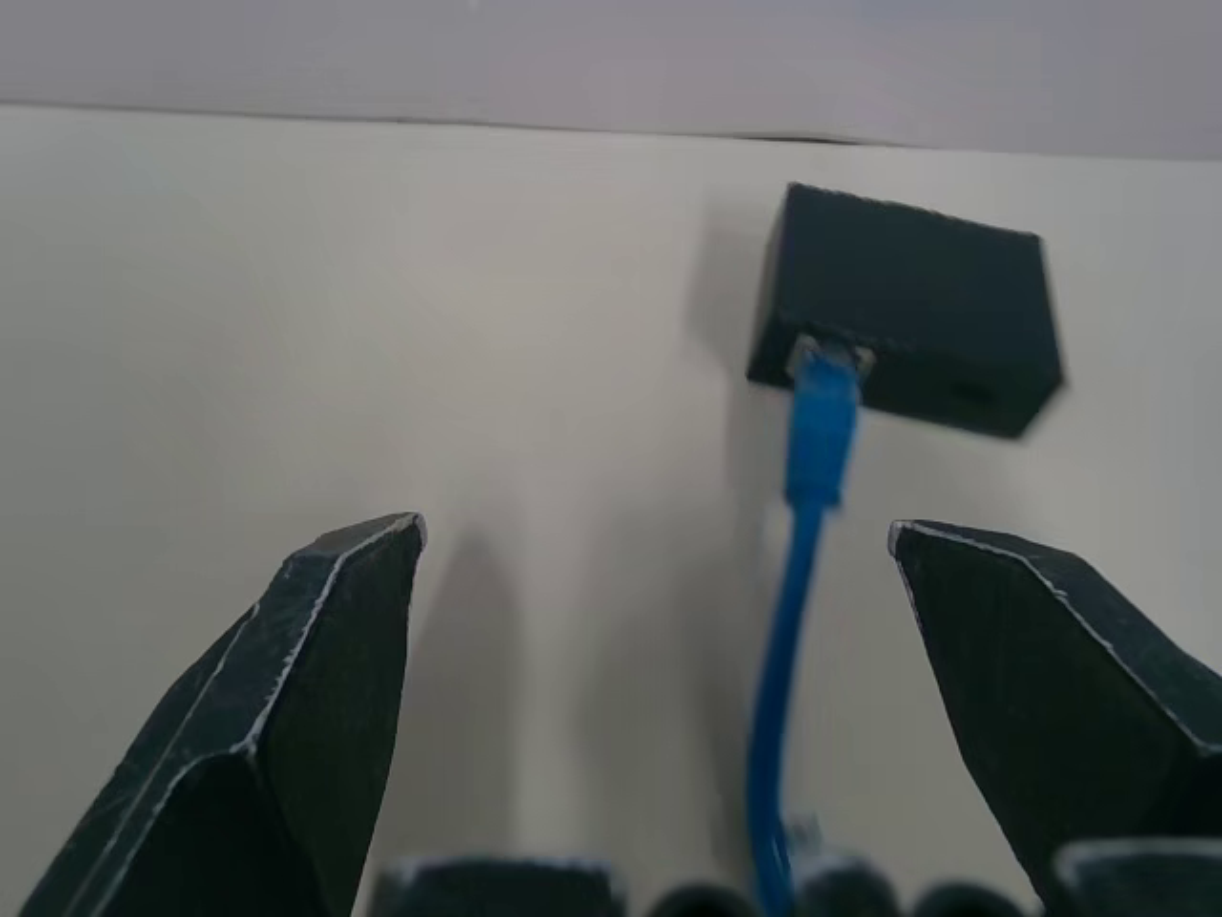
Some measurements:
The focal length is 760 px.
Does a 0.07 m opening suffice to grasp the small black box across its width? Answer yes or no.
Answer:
Yes
